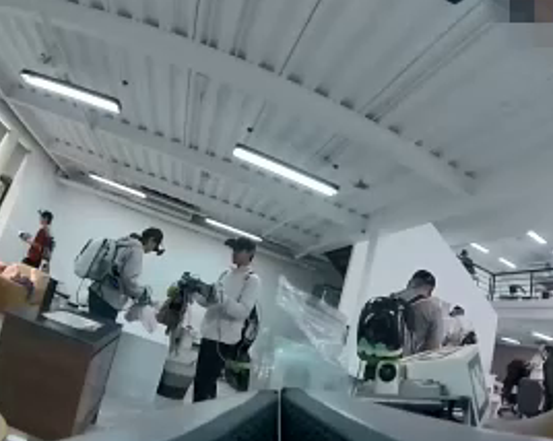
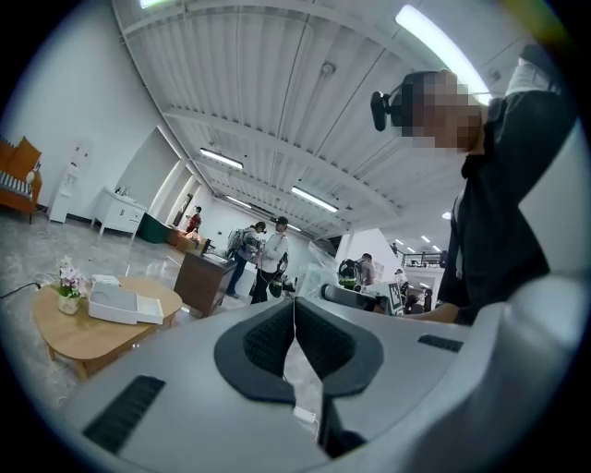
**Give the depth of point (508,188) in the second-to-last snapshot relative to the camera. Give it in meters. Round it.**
2.5

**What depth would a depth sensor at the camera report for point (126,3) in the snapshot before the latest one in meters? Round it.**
2.1

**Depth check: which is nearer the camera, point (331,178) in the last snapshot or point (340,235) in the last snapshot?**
point (331,178) in the last snapshot

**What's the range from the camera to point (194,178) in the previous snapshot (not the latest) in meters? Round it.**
5.1

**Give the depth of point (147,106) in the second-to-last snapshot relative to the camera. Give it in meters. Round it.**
3.4

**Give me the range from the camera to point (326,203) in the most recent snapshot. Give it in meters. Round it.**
3.2

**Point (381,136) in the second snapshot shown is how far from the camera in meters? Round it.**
1.5

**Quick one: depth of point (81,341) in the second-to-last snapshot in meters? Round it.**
1.3

